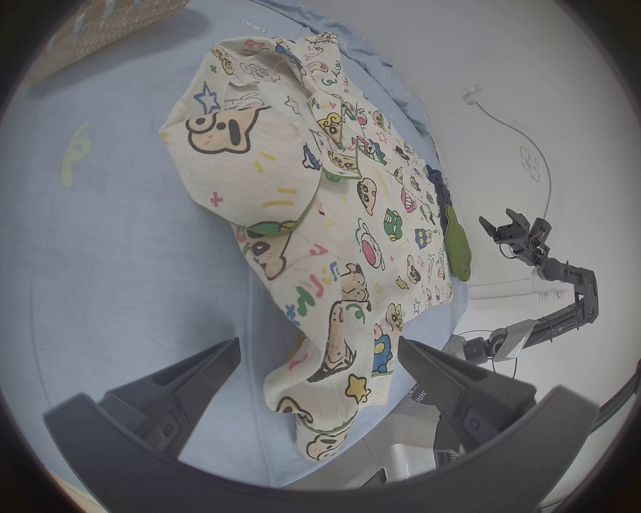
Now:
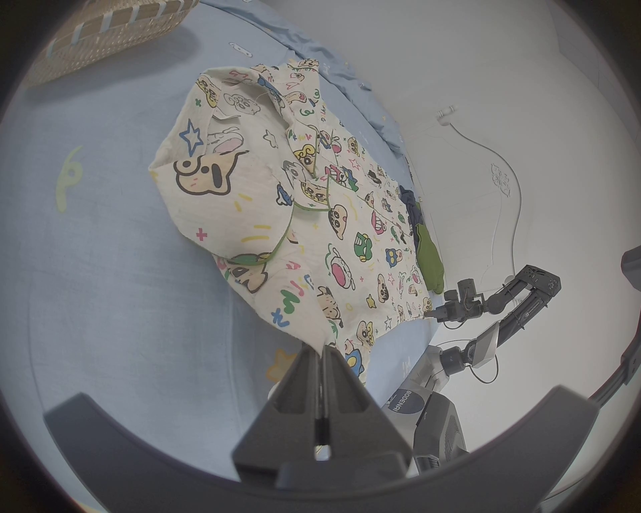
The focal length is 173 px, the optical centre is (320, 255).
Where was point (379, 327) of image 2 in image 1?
[407, 311]
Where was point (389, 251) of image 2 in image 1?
[418, 231]
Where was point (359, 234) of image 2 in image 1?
[388, 211]
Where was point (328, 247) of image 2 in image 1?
[358, 222]
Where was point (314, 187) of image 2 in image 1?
[342, 157]
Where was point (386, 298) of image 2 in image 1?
[416, 280]
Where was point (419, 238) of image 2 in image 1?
[447, 221]
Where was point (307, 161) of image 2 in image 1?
[333, 130]
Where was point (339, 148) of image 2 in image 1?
[365, 120]
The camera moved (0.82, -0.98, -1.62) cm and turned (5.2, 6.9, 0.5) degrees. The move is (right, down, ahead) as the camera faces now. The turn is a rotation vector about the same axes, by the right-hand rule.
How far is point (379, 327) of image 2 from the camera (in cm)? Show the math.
Match in image 1: (407, 311)
Lens distortion: too large to triangulate
Estimated depth ≈ 24.3 cm
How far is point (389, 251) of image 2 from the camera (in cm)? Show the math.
Match in image 1: (418, 231)
Lens distortion: too large to triangulate
Estimated depth ≈ 34.9 cm
